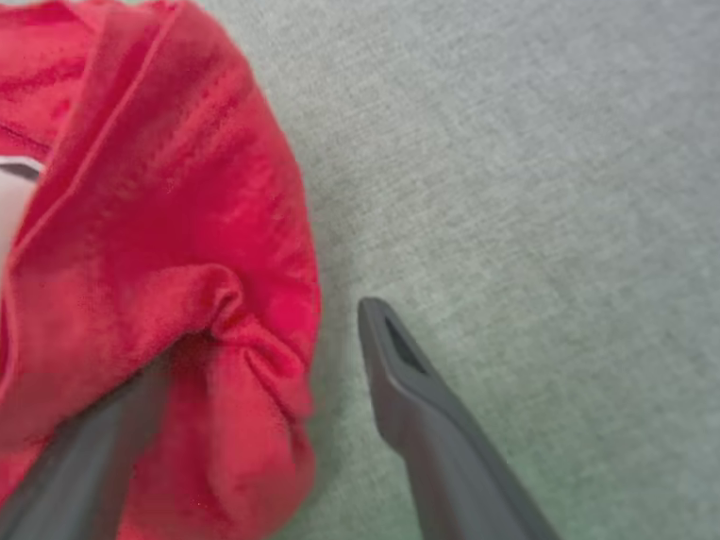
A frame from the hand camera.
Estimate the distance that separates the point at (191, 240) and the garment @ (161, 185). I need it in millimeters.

about 14 mm

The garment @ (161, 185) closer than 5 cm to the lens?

no

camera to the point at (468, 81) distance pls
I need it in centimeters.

about 14.4 cm

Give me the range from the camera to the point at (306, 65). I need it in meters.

about 0.155 m

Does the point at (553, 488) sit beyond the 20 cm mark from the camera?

no

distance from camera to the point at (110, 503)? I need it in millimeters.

about 62 mm

